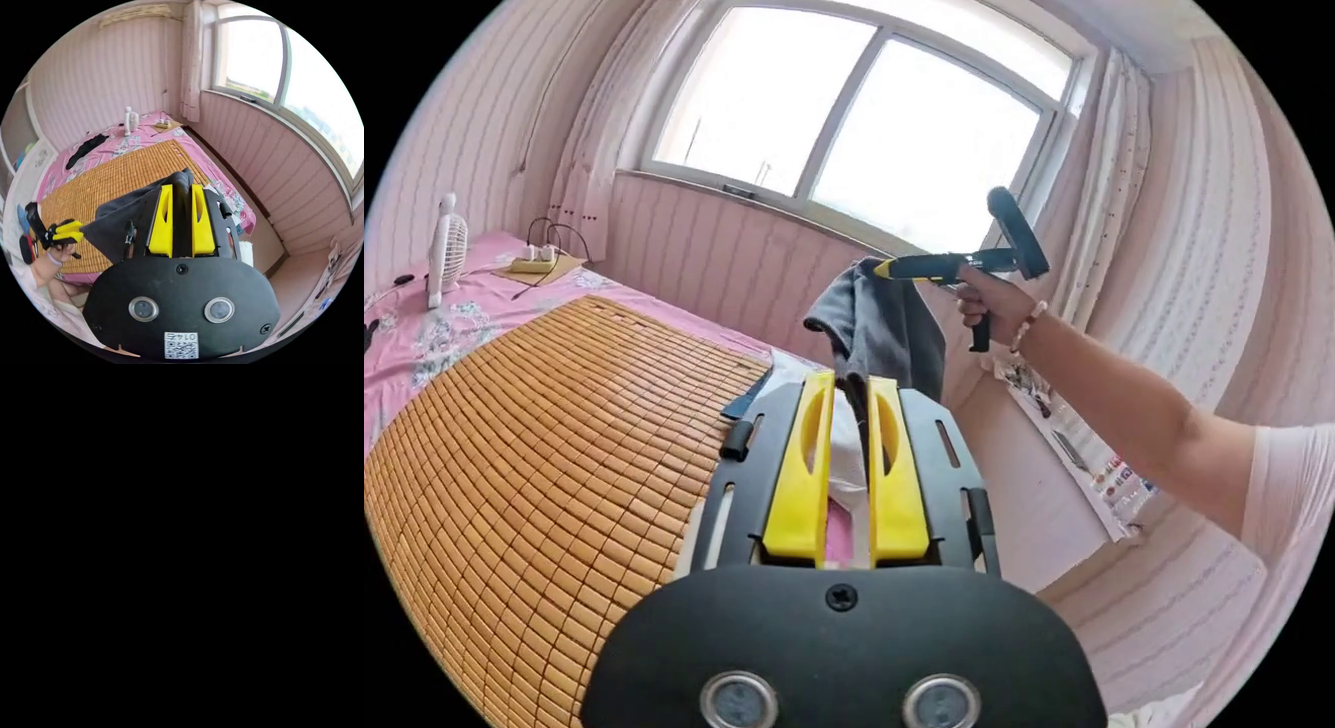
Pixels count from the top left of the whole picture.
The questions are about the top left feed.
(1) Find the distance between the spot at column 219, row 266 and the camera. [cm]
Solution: 4.3
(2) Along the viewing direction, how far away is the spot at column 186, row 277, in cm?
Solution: 3.9
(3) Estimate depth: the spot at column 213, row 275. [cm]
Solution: 3.9
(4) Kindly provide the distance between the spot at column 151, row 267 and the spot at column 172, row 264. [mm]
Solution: 11
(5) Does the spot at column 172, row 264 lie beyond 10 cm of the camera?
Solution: No.
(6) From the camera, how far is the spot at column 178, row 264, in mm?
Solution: 45
